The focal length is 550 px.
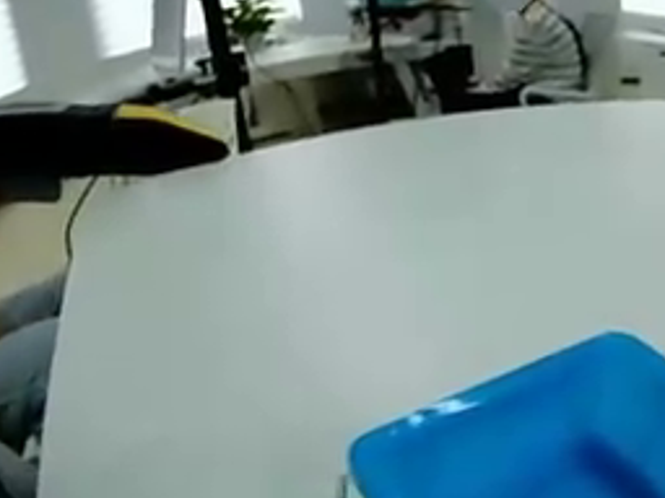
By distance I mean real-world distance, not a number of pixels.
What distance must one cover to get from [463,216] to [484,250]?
63 mm

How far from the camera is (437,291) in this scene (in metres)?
0.332

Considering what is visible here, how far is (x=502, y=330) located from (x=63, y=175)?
231 mm

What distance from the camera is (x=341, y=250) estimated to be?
0.400m

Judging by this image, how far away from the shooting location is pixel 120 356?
1.026ft

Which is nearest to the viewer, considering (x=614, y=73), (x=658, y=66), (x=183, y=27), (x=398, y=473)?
(x=398, y=473)

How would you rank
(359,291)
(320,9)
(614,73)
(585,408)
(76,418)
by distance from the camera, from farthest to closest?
1. (320,9)
2. (614,73)
3. (359,291)
4. (76,418)
5. (585,408)

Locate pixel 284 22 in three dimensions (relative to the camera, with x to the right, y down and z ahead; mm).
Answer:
(-364, -1780, 4003)

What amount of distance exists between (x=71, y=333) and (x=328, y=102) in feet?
8.141

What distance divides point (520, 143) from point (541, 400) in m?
0.496

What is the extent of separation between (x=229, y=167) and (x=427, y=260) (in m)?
0.359

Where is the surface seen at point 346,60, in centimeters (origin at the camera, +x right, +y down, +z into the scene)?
(5.2, -72.6, 202.0)

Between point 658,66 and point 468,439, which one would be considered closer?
point 468,439

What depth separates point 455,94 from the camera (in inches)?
86.90

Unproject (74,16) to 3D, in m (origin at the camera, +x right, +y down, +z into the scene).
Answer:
(-1.853, -1.800, 3.488)

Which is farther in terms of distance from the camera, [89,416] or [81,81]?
[81,81]

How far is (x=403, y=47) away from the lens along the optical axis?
203.1 centimetres

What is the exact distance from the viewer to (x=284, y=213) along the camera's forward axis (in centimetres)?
48.4

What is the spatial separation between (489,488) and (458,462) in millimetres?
22

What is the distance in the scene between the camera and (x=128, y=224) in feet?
1.742

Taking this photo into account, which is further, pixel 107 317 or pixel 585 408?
pixel 107 317

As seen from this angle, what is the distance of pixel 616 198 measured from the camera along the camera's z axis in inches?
17.69

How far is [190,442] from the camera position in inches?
9.37
